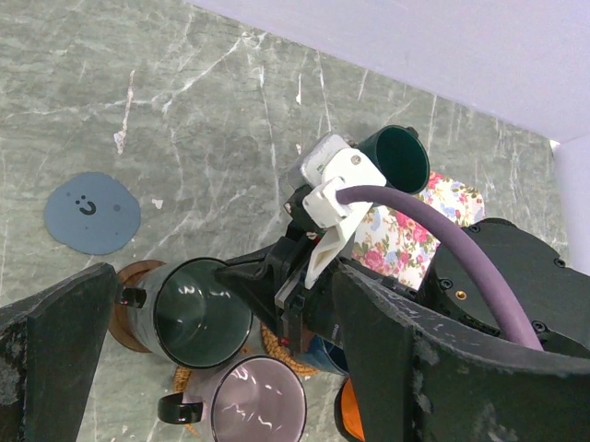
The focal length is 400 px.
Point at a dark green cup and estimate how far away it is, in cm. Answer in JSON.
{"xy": [395, 149], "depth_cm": 51.0}
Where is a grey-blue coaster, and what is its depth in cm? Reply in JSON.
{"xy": [93, 209], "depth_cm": 39.6}
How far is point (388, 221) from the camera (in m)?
0.558
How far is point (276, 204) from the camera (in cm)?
49.1
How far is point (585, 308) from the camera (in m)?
0.158
